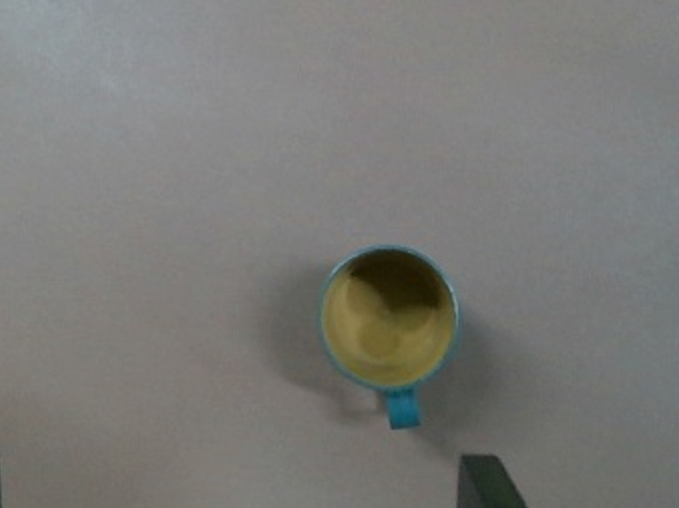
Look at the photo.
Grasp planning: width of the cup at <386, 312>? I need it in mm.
84 millimetres.

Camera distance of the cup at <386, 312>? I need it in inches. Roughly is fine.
19 inches.

